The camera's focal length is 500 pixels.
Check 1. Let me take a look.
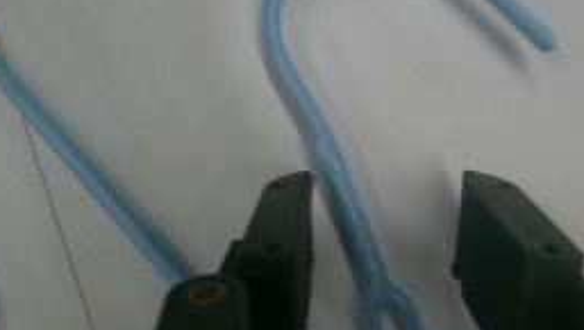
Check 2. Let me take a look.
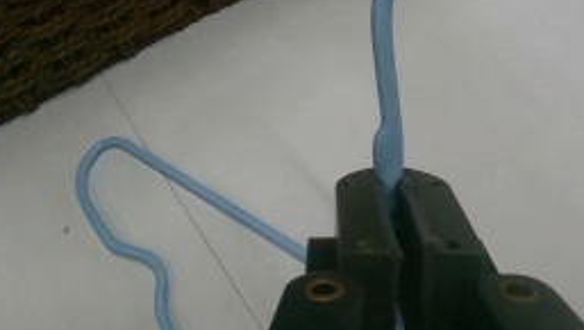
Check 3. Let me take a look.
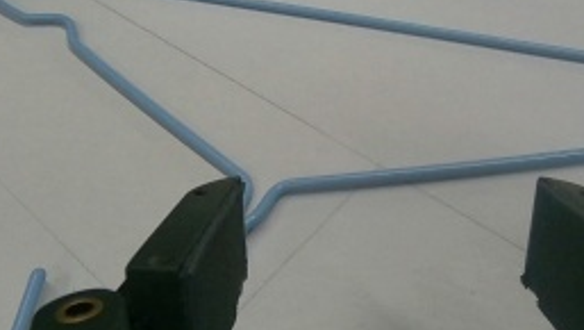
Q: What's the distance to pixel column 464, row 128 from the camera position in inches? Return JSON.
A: {"answer_in": 7.3}
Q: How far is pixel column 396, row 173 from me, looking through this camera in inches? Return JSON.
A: {"answer_in": 6.9}
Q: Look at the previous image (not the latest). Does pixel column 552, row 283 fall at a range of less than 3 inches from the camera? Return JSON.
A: {"answer": false}
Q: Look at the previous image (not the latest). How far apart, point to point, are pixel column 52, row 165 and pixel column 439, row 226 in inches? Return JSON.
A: {"answer_in": 8.1}
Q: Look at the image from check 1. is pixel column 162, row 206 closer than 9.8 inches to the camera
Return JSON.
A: {"answer": true}
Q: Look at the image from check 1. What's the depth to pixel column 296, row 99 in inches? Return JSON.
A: {"answer_in": 4.6}
